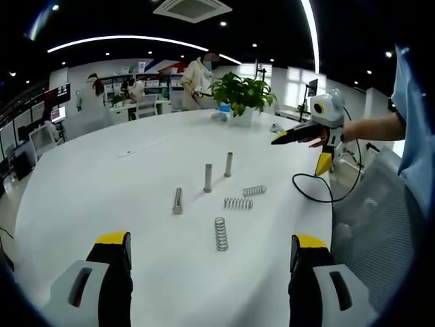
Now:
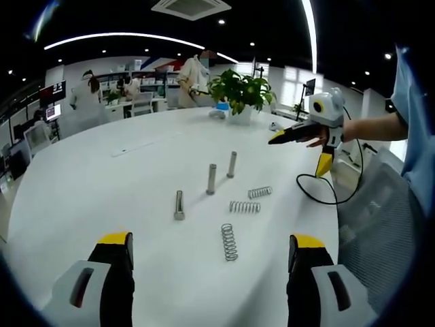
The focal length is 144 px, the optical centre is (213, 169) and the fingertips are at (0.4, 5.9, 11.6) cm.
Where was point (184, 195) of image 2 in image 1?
[183, 192]
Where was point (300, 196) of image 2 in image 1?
[295, 194]
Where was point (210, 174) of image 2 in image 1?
[206, 173]
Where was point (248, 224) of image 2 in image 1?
[241, 219]
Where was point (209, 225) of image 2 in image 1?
[205, 220]
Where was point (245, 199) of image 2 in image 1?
[239, 197]
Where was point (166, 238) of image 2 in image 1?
[164, 231]
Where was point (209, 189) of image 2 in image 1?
[206, 187]
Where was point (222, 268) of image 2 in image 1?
[216, 259]
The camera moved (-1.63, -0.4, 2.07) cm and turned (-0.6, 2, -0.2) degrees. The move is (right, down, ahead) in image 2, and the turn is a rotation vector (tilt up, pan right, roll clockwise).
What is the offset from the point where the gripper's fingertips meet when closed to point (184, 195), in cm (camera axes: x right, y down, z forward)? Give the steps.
Same point in image 1: (183, 192)
Lens distortion: small
Corrected for the turn = (183, 192) rotated by (0.6, -2, 0.2) degrees = (178, 191)
Parallax in x = 178 - 184 = -6 px, too small to triangulate
Depth ≈ 25.2 cm
Right of the camera ≈ -5.2 cm
Down from the camera ≈ 4.7 cm
Offset = (right, down, depth) - fingertips = (-5.2, 4.7, 25.2) - (0.4, 5.9, 11.6) = (-5.6, -1.2, 13.6) cm
If I closed now, would that point be between the fingertips? no
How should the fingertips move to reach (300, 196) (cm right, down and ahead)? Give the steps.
Same point in image 1: (295, 194)
Lens distortion: too large to triangulate
Depth ≈ 27.0 cm
Right of the camera ≈ 19.2 cm
Down from the camera ≈ 6.0 cm
Offset = (right, down, depth) - fingertips = (19.2, 6.0, 27.0) - (0.4, 5.9, 11.6) = (18.8, 0.1, 15.4) cm
If I closed now, would that point be between the fingertips? no
